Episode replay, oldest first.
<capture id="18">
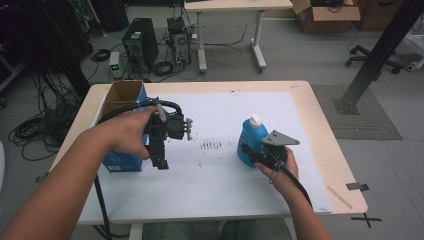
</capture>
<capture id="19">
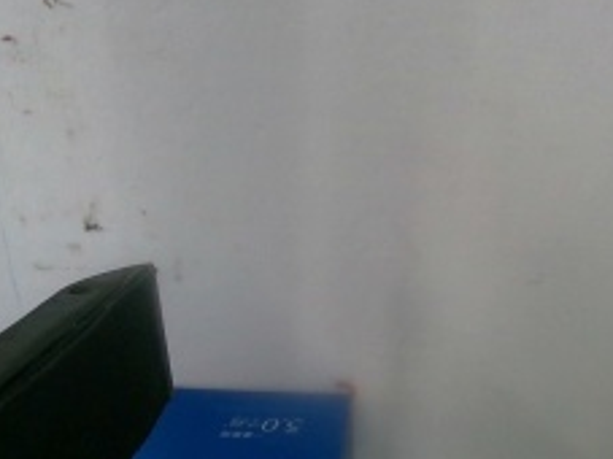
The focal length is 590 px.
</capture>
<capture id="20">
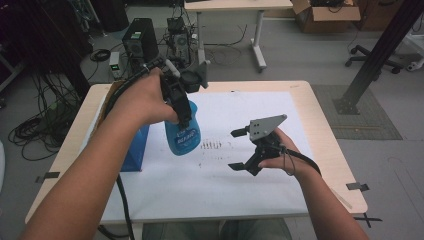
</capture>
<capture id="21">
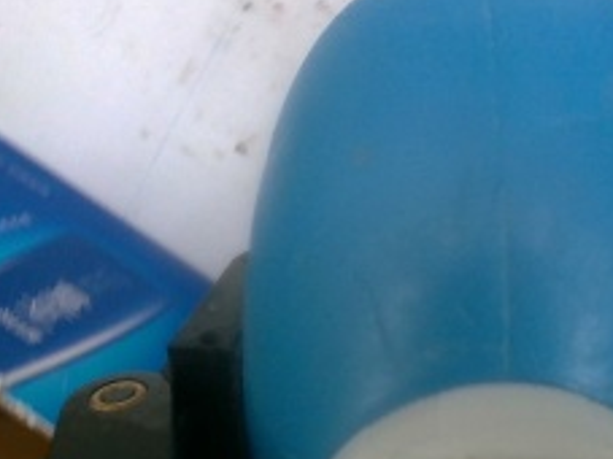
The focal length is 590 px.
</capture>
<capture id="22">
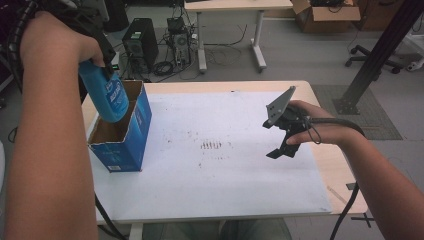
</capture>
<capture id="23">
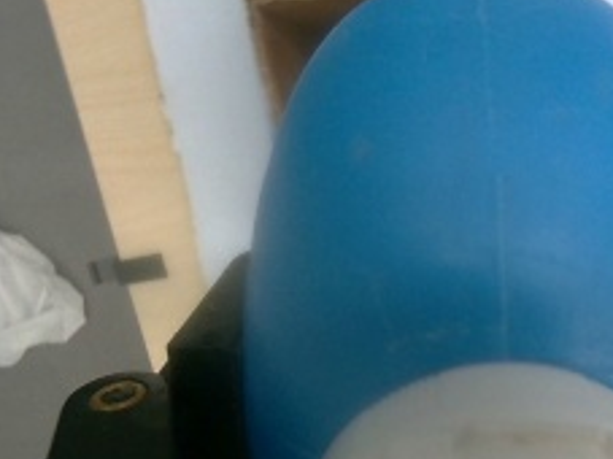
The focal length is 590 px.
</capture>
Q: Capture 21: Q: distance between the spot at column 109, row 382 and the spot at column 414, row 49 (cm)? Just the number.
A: 5.8
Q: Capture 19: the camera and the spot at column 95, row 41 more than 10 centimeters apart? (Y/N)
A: Y
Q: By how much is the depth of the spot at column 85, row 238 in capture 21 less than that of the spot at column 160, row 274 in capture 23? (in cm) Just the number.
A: 17.9
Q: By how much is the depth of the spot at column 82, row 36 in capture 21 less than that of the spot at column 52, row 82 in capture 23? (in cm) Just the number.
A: 86.0
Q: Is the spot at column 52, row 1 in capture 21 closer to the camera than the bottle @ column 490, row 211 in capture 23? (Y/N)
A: N
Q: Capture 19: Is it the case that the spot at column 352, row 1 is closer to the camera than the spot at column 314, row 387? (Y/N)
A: Y
